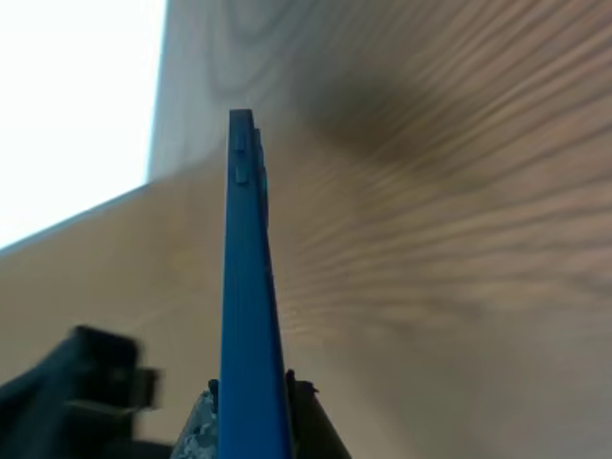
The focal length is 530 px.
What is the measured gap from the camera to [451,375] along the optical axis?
14.15 inches

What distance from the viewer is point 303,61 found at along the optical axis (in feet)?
1.11

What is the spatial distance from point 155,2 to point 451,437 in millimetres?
444

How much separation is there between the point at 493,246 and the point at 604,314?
2.22 inches

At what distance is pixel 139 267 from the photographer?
0.93 m

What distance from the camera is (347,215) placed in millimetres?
380

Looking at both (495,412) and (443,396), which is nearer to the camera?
(495,412)

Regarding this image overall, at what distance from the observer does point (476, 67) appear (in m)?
0.23

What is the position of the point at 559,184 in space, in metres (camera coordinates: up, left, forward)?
(0.018, -0.101, 0.227)

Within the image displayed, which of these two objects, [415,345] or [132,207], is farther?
[132,207]

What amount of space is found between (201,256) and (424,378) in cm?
50.4

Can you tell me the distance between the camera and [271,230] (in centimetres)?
51.9

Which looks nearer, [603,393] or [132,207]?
[603,393]

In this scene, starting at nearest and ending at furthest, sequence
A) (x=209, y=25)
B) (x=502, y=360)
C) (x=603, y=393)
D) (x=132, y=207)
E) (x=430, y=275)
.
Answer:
(x=603, y=393), (x=502, y=360), (x=430, y=275), (x=209, y=25), (x=132, y=207)

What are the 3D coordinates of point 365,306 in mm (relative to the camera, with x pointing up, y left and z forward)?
(-61, -45, 422)

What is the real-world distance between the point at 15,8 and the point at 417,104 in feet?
1.05

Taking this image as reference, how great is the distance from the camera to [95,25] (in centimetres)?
45.9

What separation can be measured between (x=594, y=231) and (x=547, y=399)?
0.366ft

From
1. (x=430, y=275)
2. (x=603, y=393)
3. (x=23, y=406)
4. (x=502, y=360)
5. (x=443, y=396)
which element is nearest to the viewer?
(x=23, y=406)

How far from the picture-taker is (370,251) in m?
0.38

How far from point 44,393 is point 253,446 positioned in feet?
0.42

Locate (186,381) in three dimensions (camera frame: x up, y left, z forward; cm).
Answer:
(-26.8, 21.1, 90.5)

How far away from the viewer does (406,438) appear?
0.47m
